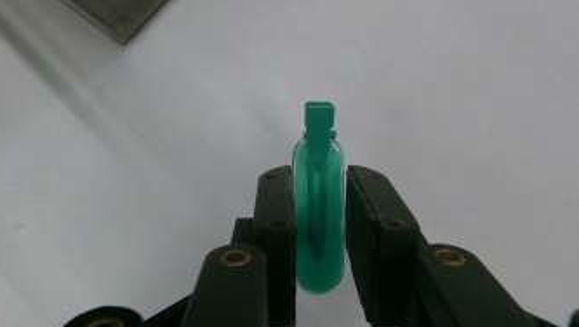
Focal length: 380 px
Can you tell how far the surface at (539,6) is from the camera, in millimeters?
143 millimeters
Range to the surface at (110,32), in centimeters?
14.3 centimeters
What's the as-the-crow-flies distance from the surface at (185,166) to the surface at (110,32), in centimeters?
5.7 centimeters
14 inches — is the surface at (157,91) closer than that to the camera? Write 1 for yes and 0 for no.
1
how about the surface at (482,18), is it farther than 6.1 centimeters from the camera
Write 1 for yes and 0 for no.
1
